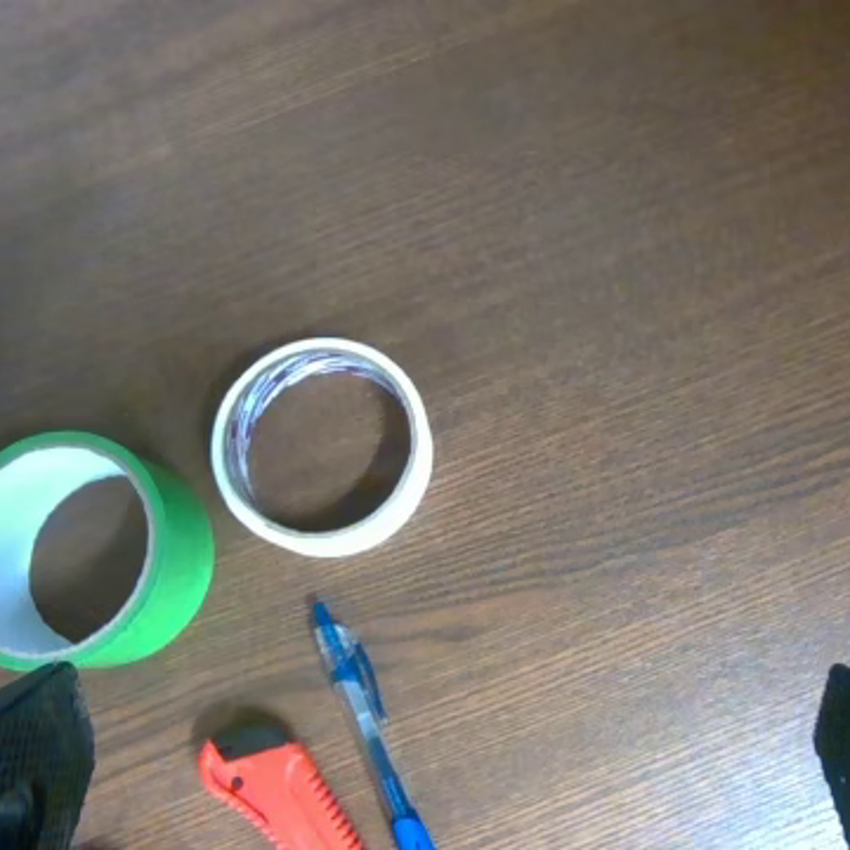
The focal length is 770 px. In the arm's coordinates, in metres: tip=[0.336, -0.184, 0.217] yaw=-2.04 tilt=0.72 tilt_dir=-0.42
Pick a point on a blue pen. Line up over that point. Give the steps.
Blue pen: pixel (343, 652)
Going straight down, the gripper lands at: (483, 670)
Gap right in the picture ≈ -0.056 m
Gap up in the picture ≈ 0.006 m
Picture right, in the arm's axes = (cos(yaw), sin(yaw)) = (cos(-2.04), sin(-2.04)) = (-0.452, -0.892)
Picture up, in the arm's axes = (-sin(yaw), cos(yaw)) = (0.892, -0.452)
Move = gap right × picture right + gap up × picture up = -0.056 × (-0.452, -0.892) + 0.006 × (0.892, -0.452) = (0.031, 0.047) m
Goal = tip + move = (0.336, -0.184) + (0.031, 0.047) = (0.367, -0.137) m
Length of the move = √(0.031² + 0.047²) = 0.056 m
Lined up before the move (within 0.02 m)? 0.056 ≥ 0.02, so no
